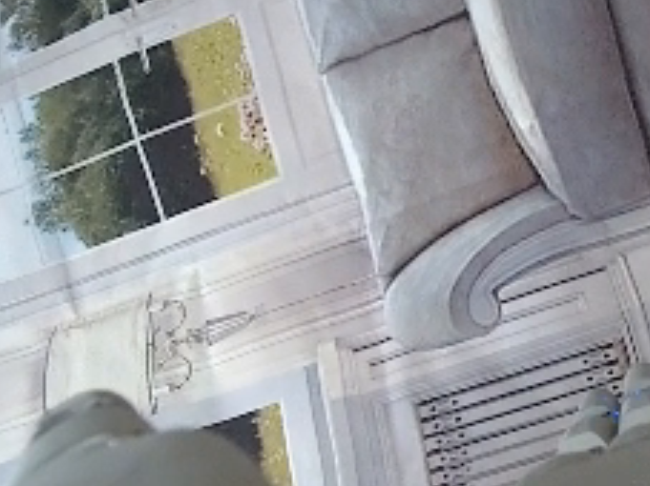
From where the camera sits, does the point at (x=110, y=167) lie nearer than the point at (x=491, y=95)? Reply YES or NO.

NO

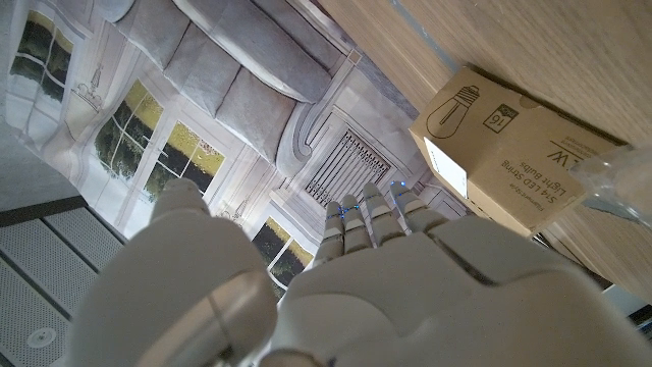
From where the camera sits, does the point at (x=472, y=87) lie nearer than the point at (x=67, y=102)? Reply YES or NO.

YES

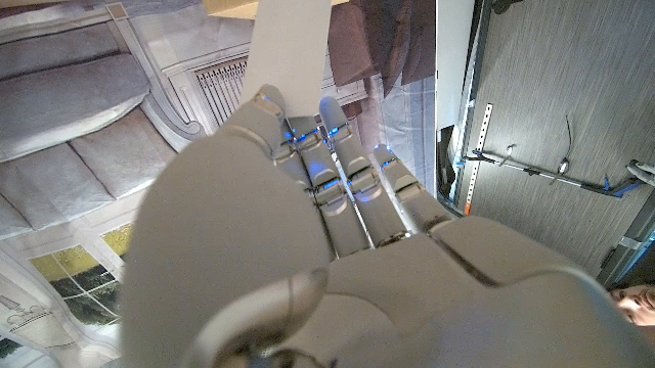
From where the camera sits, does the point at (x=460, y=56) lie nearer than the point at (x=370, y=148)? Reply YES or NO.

NO

